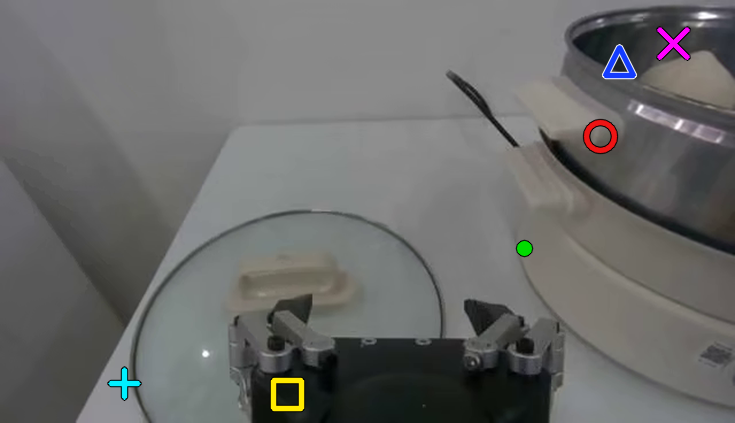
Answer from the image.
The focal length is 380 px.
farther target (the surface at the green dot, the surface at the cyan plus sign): The surface at the green dot
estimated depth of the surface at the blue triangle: 35.3 centimeters
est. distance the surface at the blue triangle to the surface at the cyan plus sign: 52.1 centimeters
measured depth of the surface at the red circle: 23.9 centimeters
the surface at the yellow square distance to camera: 12.8 centimeters
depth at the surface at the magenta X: 35.1 centimeters
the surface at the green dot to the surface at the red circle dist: 17.6 centimeters
